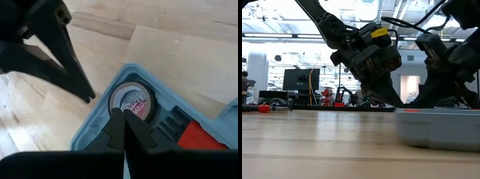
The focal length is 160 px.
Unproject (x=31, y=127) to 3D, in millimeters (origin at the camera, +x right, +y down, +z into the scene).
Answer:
(-156, 68, 278)

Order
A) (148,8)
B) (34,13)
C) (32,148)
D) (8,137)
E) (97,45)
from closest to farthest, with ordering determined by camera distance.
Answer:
(34,13), (148,8), (97,45), (32,148), (8,137)

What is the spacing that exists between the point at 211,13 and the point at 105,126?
0.13 metres

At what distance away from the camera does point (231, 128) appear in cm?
12.0

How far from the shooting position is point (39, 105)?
0.899ft

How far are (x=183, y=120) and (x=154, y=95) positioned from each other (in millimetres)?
29

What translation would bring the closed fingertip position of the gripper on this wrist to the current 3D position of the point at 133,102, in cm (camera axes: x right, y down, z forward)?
(0.8, -0.8, 3.1)

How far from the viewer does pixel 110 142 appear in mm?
64

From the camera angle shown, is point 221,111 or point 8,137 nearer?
point 221,111

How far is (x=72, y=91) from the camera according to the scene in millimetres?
129

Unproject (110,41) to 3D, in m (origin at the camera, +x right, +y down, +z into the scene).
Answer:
(-0.010, -0.059, 0.198)

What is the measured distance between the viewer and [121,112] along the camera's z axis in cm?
10.0

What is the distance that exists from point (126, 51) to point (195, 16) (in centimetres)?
7.4

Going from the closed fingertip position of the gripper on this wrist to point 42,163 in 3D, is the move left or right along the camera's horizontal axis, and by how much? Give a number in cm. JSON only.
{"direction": "left", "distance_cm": 2.1}

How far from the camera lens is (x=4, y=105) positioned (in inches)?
14.26

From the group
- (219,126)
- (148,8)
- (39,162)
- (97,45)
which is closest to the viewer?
(39,162)

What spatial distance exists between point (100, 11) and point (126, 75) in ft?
0.39

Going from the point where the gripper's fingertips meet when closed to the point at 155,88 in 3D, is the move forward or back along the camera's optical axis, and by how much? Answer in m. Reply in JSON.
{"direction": "forward", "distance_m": 0.028}

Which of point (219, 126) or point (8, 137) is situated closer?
point (219, 126)

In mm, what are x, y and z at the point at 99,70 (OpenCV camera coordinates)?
(-24, -24, 203)

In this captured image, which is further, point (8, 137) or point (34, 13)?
point (8, 137)

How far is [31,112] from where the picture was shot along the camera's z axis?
287 mm

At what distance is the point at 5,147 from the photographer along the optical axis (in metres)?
0.33

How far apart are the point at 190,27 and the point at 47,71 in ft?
0.42

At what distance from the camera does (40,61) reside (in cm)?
11.4

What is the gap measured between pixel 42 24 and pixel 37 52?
0.02 meters

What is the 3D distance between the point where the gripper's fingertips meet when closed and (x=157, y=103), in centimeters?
4.0
